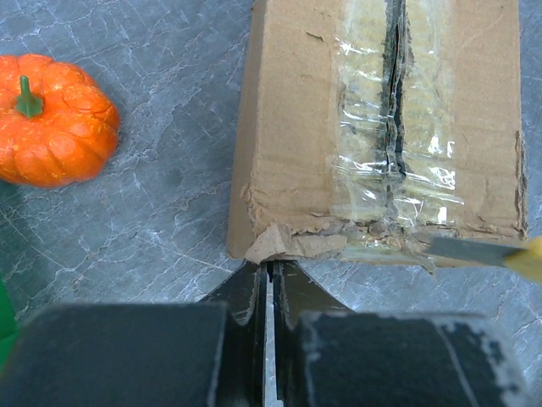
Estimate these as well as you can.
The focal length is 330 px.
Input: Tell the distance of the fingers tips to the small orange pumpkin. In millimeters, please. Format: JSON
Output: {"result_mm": 143}
